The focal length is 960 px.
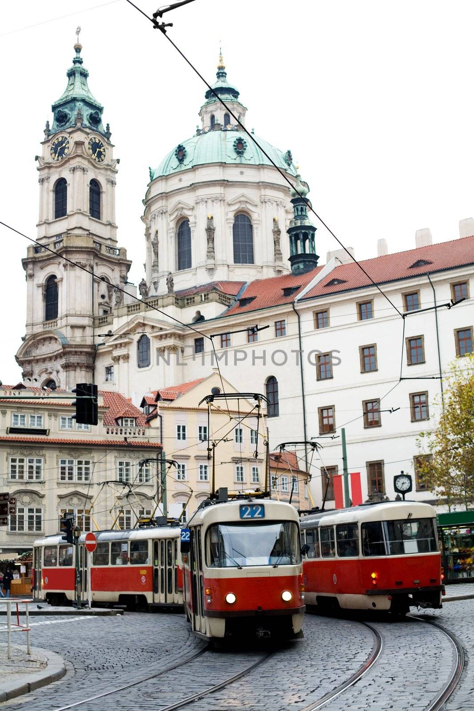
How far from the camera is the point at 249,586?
1588cm

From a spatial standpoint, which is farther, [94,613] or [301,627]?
[94,613]

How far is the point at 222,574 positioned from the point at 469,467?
27.9 metres

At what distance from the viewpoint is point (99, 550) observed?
32531 millimetres

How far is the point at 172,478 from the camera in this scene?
55.6 meters

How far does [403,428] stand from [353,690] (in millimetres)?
49372

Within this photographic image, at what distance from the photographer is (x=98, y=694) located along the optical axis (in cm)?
1170

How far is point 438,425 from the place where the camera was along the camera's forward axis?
56.8 m

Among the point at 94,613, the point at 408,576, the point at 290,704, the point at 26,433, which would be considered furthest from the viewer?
the point at 26,433

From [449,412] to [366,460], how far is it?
1794cm

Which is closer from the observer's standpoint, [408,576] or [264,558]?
[264,558]

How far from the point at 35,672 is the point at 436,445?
35149 mm

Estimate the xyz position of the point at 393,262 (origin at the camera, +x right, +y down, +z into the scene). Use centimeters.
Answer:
(1076, -637, 6606)

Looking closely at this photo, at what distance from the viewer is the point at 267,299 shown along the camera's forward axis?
7388cm

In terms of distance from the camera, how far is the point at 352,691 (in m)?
10.9

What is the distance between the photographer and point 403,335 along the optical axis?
5316 centimetres

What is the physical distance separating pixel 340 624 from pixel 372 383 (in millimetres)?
41530

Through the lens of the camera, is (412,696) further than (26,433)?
No

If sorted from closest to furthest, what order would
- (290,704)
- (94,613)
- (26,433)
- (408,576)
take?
(290,704)
(408,576)
(94,613)
(26,433)

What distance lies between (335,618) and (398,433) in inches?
1471

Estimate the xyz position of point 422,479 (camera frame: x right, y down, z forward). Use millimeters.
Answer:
(10592, 7099, 54906)

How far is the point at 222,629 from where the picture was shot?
16.0 m

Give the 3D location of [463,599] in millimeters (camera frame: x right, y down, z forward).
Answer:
(6667, 7184, 28312)
